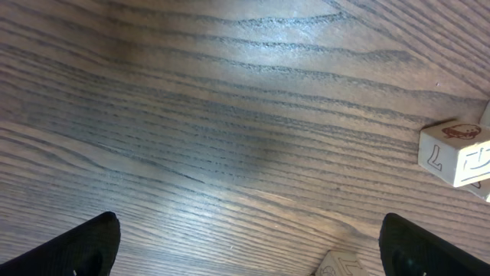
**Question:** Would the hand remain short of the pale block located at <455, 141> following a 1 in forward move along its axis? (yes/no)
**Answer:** Yes.

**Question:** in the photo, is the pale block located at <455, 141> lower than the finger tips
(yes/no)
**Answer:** No.

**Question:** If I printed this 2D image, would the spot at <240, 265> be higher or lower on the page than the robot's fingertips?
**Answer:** Lower.

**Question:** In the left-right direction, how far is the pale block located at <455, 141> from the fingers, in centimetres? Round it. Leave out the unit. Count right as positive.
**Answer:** 13

